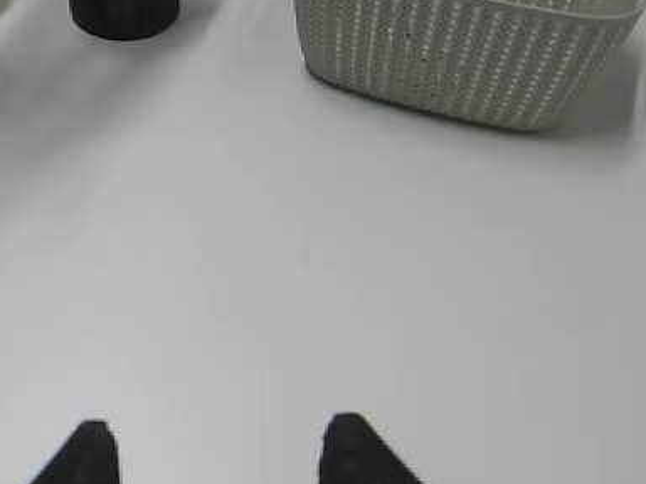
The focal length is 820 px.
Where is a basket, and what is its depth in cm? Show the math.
Position in the image: (473, 31)
Edge pixels: (298, 35), (628, 35)
Apparent size = 628 - 298 = 330 px
Real size ≈ 18.3 cm
Distance from the camera = focal length * real size / apparent size = 820 * 18.3 / 330 = 45.5 cm
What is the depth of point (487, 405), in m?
0.379
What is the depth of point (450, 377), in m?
0.388
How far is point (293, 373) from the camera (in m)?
0.387
